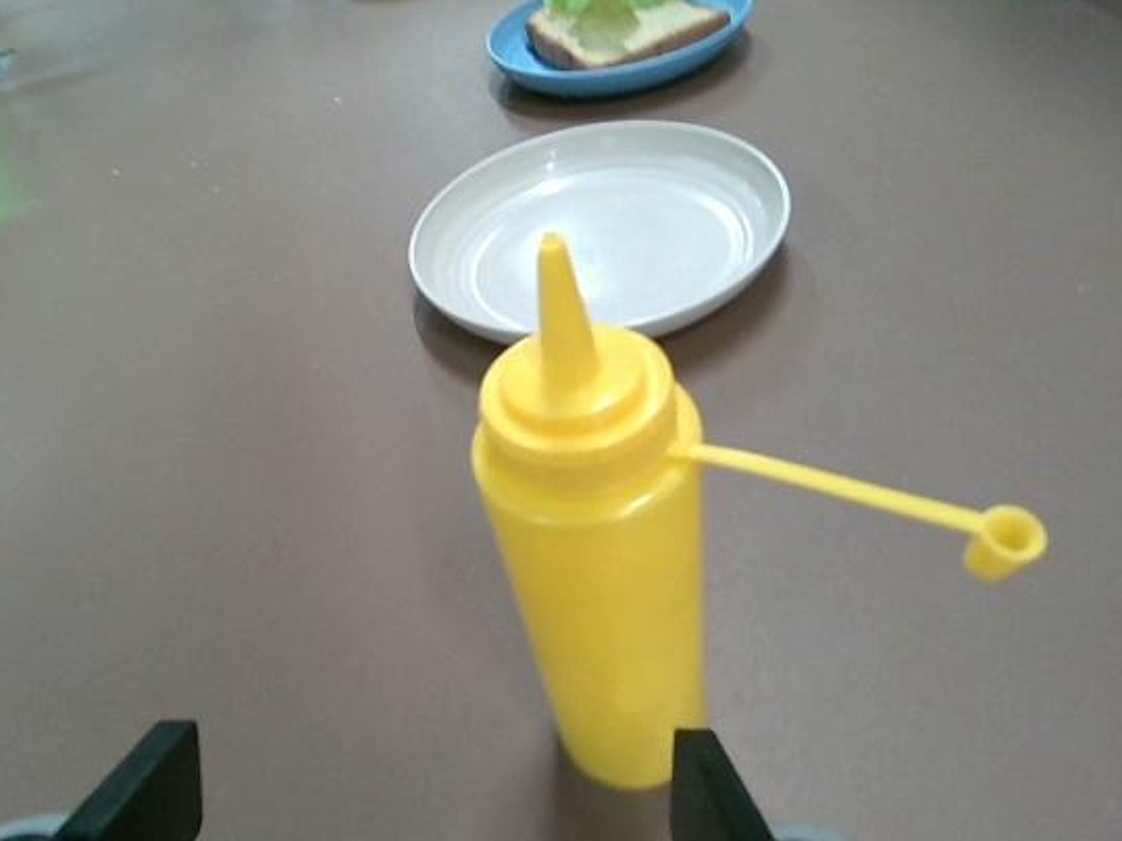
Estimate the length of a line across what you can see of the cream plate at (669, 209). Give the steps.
Real span ≈ 19.8 cm
Opposite edges: (410, 240), (788, 219)
Apparent span = √((788 − 410)² + (240 − 219)²) = 379 px
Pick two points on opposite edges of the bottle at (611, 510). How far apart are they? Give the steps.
Real span ≈ 4.3 cm
Opposite edges: (487, 513), (699, 508)
Apparent span = √((699 − 487)² + (513 − 508)²) = 212 px
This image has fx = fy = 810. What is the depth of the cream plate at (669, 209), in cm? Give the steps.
Depth = focal length × real span / apparent span = 810 × 19.8 / 379 = 42.3 cm
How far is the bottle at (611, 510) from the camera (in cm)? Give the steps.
Depth = focal length × real span / apparent span = 810 × 4.3 / 212 = 16.4 cm
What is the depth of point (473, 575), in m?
0.32
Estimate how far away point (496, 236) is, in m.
0.46
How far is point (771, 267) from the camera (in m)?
0.41
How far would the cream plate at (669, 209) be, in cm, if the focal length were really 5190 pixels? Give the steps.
Depth = focal length × real span / apparent span = 5190 × 19.8 / 379 = 271.1 cm
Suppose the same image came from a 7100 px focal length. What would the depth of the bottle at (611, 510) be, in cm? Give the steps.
Depth = focal length × real span / apparent span = 7100 × 4.3 / 212 = 144.0 cm
